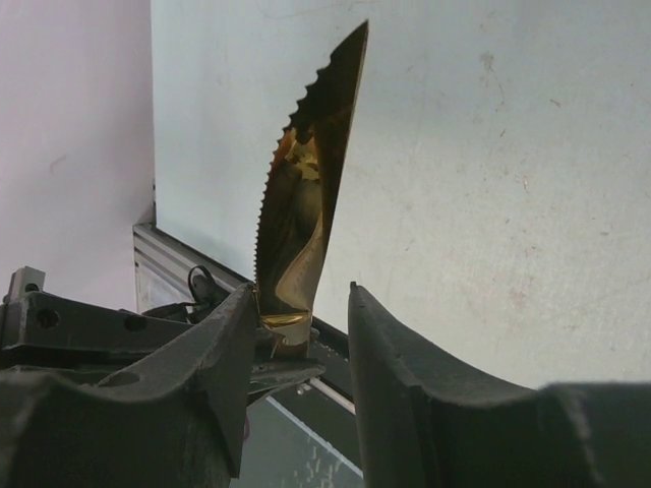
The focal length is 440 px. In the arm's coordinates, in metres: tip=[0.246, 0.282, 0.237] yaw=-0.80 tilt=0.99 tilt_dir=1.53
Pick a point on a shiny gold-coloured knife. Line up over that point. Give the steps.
Shiny gold-coloured knife: pixel (300, 195)
Spot straight below the gripper: (307, 291)
Gap right in the image ~ 0.004 m
Gap up in the image ~ 0.035 m
Image right, in the arm's axes = (cos(yaw), sin(yaw)) = (cos(-0.80), sin(-0.80)) = (0.697, -0.717)
Image up, in the arm's axes = (-sin(yaw), cos(yaw)) = (0.717, 0.697)
Move = gap right * image right + gap up * image up = 0.004 * (0.697, -0.717) + 0.035 * (0.717, 0.697) = (0.028, 0.022) m
Goal = tip + move = (0.246, 0.282) + (0.028, 0.022) = (0.274, 0.304) m
Length of the move = sqrt(0.028**2 + 0.022**2) = 0.036 m
Lined up to begin with (within 0.02 m)? 0.036 >= 0.02, so no
